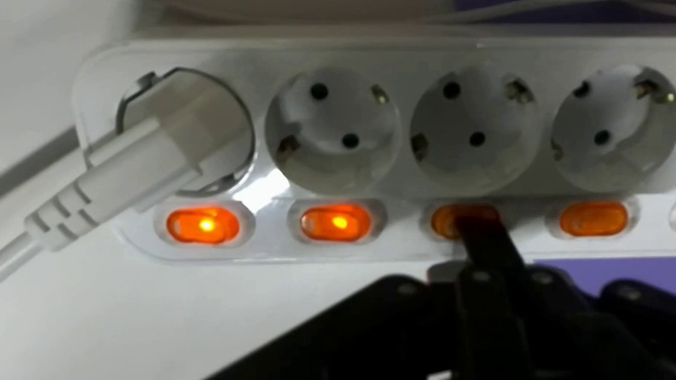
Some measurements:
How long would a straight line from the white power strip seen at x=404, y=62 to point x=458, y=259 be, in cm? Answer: 6.8 cm.
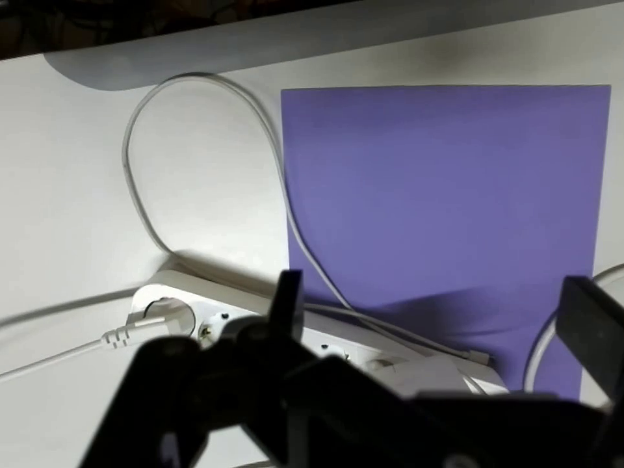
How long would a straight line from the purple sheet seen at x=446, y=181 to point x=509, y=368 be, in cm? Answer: 18.0 cm.
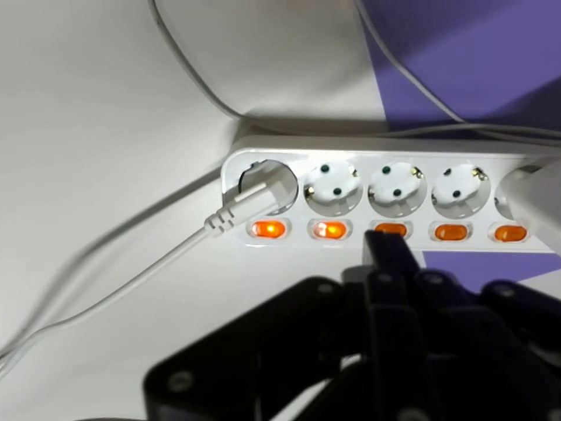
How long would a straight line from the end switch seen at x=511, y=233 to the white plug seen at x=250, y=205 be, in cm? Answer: 17.9 cm.
